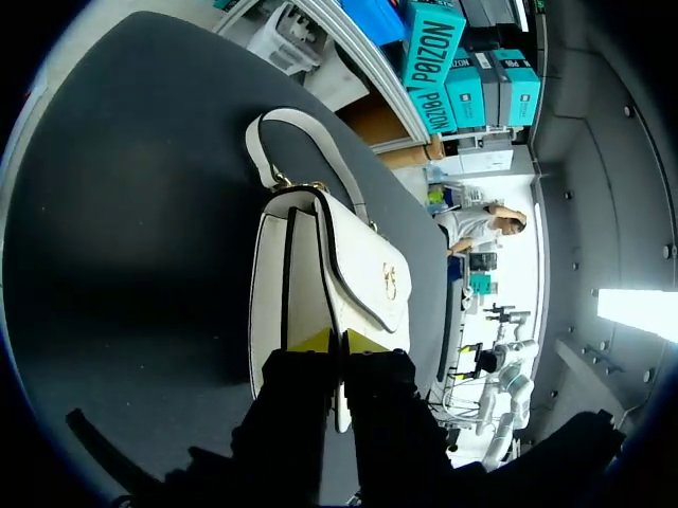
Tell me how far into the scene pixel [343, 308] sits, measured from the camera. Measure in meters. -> 0.120 m
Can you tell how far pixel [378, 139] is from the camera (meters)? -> 1.137 m
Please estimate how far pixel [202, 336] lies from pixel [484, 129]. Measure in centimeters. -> 423.0 cm
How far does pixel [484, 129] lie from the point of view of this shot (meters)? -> 2.760 m
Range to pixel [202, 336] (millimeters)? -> 117 mm
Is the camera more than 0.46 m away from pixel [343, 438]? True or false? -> false
